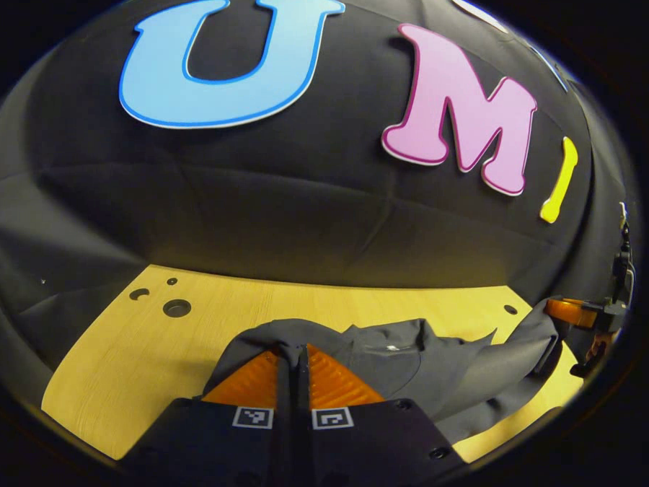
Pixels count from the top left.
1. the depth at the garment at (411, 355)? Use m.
0.310 metres
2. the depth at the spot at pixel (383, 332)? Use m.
0.369 metres
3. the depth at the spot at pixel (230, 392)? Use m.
0.075 metres
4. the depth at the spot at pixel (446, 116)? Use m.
0.274 metres
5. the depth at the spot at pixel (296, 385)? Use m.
0.091 metres
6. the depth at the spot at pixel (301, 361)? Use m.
0.112 metres
